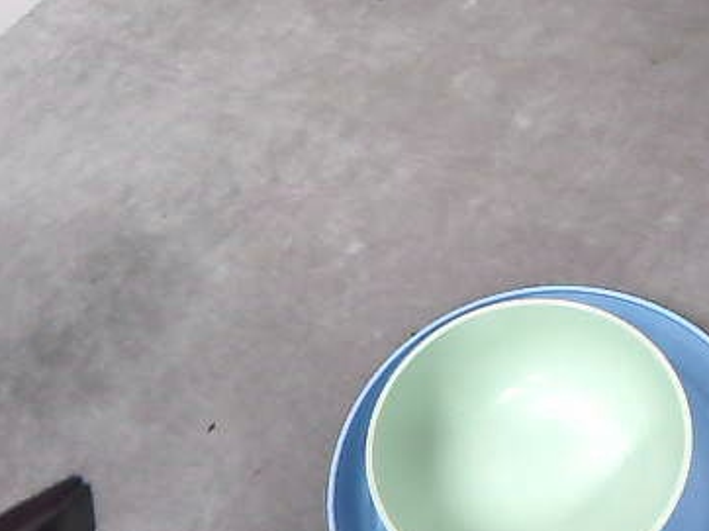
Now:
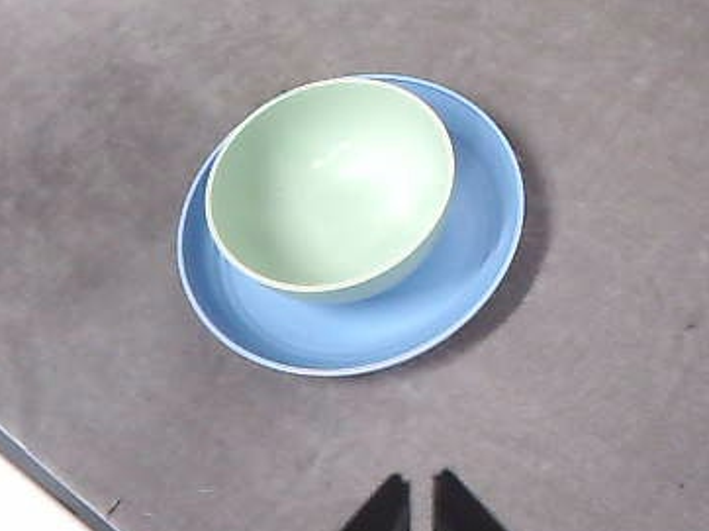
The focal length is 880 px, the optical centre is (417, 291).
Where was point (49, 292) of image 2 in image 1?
[39, 485]
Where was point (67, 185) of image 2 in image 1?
[66, 364]
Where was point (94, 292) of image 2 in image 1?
[85, 483]
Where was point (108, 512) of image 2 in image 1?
out of view
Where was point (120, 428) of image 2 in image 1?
out of view
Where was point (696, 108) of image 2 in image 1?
out of view
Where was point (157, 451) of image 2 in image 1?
out of view
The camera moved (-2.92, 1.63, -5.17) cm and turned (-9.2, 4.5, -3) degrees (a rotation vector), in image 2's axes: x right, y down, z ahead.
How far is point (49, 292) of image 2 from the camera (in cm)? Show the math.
Same point in image 1: (39, 485)
Lens distortion: small
Corrected for the turn = (39, 485) rotated by (9.2, -4.5, 3) degrees = (-43, 323)
Parallax in x = -43 − 49 = -92 px
Pixels from centre = -43 − 417 = -460 px
Depth = (focal length × move right − pixels from centre × move ahead) / parallax = (880 × (-2.92) − (-460) × (-5.17)) / (-92) = (-2569.6 − 2378.2) / (-92) = -4947.8 / (-92) = 53.8 cm
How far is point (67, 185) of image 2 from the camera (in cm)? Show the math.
Same point in image 1: (66, 364)
Lens distortion: small
Corrected for the turn = (66, 364) rotated by (9.2, -4.5, 3) degrees = (-17, 201)
Parallax in x = -17 − 67 = -84 px
Pixels from centre = -17 − 417 = -434 px
Depth = (focal length × move right − pixels from centre × move ahead) / parallax = (880 × (-2.92) − (-434) × (-5.17)) / (-84) = (-2569.6 − 2243.78) / (-84) = -4813.38 / (-84) = 57.3 cm
